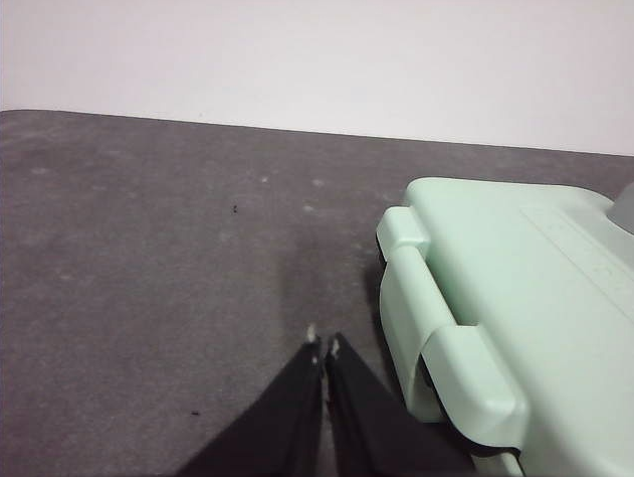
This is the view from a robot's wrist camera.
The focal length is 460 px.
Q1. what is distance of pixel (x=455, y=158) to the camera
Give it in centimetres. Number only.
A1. 66.4

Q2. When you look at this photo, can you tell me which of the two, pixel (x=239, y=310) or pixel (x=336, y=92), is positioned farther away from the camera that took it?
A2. pixel (x=336, y=92)

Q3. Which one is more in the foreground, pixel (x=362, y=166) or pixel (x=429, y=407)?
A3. pixel (x=429, y=407)

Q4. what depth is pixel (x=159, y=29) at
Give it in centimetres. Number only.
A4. 60.8

